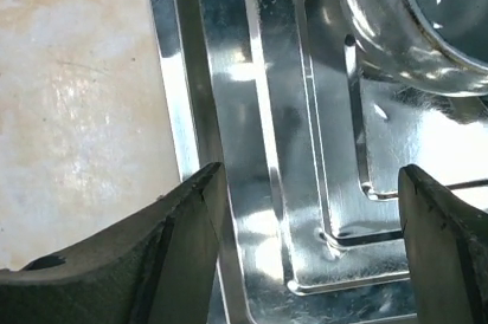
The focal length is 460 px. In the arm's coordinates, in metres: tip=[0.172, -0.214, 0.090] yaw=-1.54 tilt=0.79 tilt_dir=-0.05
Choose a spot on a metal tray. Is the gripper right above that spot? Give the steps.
Metal tray: at (273, 97)
Spot straight below the gripper: (300, 141)
Offset right in the image ≈ -0.013 m
Offset up in the image ≈ 0.021 m
Image right, in the arm's axes = (cos(yaw), sin(yaw)) = (cos(-1.54), sin(-1.54)) = (0.031, -1.000)
Image up, in the arm's axes = (-sin(yaw), cos(yaw)) = (1.000, 0.031)
Move = offset right × image right + offset up × image up = -0.013 × (0.031, -1.000) + 0.021 × (1.000, 0.031) = (0.021, 0.014) m
New position = tip + move = (0.172, -0.214) + (0.021, 0.014) = (0.193, -0.200) m
Length of the move = √(0.021² + 0.014²) = 0.025 m
Lined up (within 0.02 m)? 0.025 ≥ 0.02, so no
